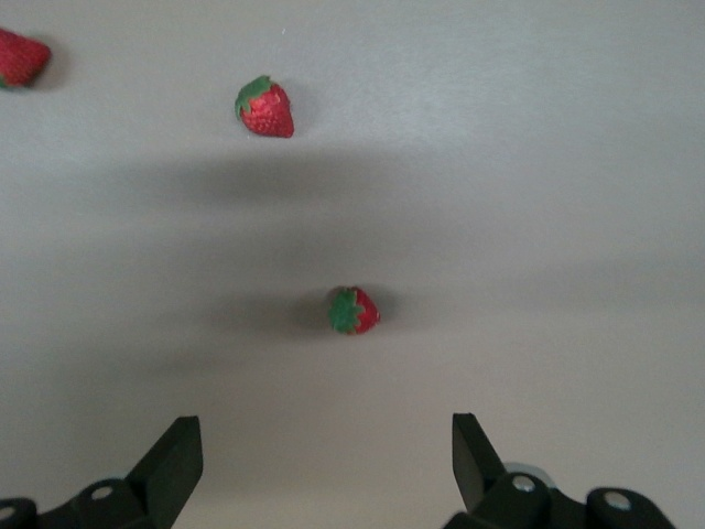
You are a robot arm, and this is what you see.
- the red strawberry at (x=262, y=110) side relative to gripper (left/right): left
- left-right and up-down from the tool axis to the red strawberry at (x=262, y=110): left: 4 centimetres; up: 14 centimetres
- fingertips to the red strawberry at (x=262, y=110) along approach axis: 9 centimetres
